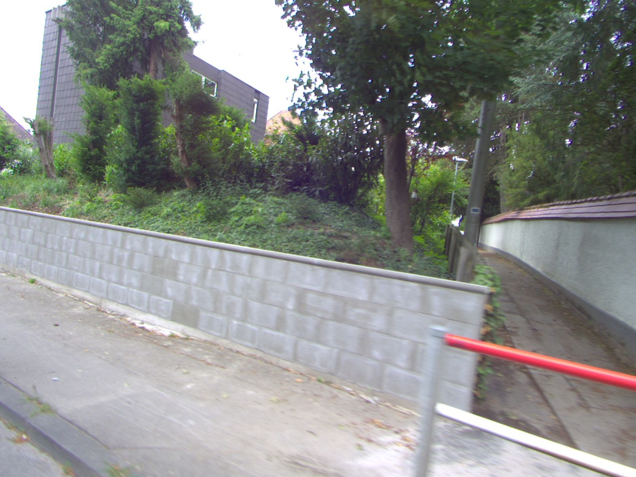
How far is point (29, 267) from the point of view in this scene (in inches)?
284

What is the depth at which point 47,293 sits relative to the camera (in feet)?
20.9

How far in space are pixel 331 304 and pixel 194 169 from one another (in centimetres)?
628

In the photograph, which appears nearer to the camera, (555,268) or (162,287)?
(162,287)

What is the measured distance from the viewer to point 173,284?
513 cm

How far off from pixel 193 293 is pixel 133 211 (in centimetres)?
510

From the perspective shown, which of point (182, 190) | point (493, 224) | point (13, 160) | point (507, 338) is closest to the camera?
point (507, 338)

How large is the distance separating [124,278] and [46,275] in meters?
2.28

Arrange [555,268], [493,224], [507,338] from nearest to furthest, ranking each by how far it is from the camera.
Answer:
[507,338] < [555,268] < [493,224]

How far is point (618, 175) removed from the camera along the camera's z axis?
6465mm

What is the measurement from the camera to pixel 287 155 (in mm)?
10085

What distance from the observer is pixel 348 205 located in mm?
9504

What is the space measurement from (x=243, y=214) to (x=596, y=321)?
6.53 m

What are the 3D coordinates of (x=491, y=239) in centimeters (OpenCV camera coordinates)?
(1106, 5, 2500)

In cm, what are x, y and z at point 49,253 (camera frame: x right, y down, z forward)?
(-471, 24, 687)

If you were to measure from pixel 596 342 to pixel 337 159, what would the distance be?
234 inches

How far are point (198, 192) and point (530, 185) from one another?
42.9ft

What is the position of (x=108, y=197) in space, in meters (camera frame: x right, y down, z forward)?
(-5.30, -1.00, 9.97)

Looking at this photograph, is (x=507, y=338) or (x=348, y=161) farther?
(x=348, y=161)

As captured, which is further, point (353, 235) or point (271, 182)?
point (271, 182)

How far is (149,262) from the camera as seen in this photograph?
213 inches

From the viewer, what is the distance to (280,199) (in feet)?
28.1

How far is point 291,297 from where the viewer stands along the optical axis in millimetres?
4160
